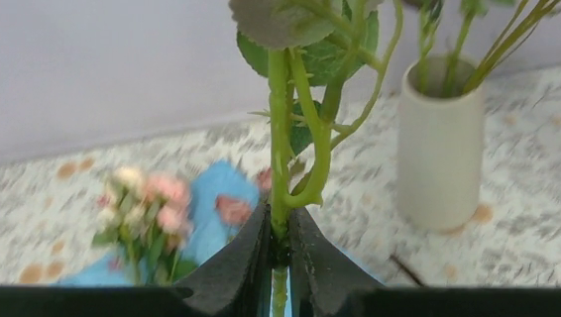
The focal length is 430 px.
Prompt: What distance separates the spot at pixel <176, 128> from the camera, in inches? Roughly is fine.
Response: It's 30 inches away.

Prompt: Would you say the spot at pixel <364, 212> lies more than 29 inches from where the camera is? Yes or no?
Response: No

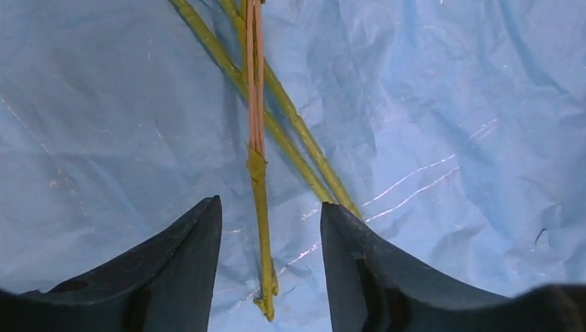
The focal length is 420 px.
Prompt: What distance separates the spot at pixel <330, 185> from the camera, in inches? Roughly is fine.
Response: It's 7 inches away.

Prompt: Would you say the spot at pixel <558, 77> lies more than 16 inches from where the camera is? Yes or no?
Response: No

